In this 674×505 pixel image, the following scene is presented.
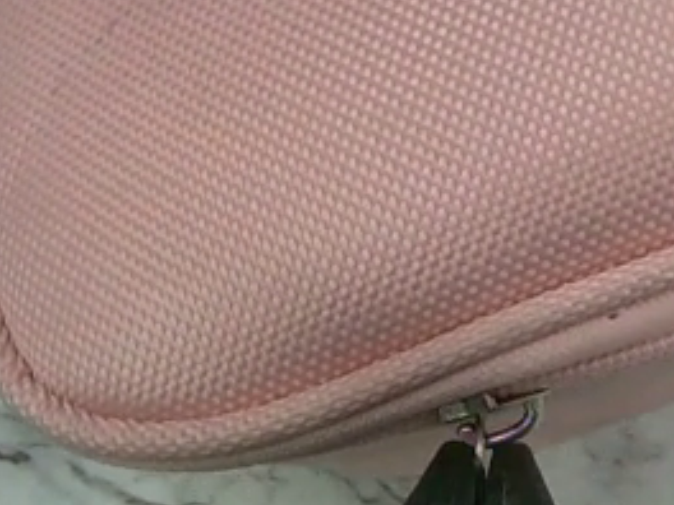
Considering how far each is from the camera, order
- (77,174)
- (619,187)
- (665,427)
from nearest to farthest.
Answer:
1. (619,187)
2. (77,174)
3. (665,427)

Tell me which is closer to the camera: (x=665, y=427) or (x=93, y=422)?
(x=93, y=422)

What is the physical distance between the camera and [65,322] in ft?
0.41

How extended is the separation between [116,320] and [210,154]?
0.072ft

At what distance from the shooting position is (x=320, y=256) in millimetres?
114

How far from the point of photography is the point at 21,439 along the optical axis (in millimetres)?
241

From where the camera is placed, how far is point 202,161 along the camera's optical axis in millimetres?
123

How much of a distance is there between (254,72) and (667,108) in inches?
1.92

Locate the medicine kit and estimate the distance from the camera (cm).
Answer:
(550, 52), 11.1 cm

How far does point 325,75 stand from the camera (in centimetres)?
12.0

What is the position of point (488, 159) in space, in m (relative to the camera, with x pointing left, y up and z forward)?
(-0.017, 0.010, 0.110)

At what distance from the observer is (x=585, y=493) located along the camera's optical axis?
0.20m

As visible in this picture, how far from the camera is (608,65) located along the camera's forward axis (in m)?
0.11

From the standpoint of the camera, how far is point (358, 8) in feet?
0.40

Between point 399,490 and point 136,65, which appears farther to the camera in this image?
point 399,490

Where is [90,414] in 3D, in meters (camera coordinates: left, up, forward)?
(0.028, -0.019, 0.123)
